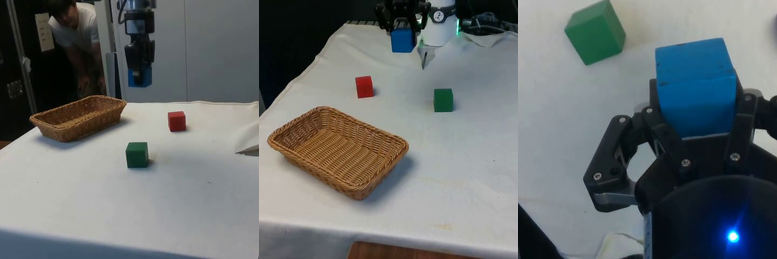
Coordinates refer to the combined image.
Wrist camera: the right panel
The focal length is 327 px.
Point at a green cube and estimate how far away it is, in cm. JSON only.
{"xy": [594, 32], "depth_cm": 37.1}
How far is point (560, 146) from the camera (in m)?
0.56
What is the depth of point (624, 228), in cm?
72.4
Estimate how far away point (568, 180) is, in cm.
62.2
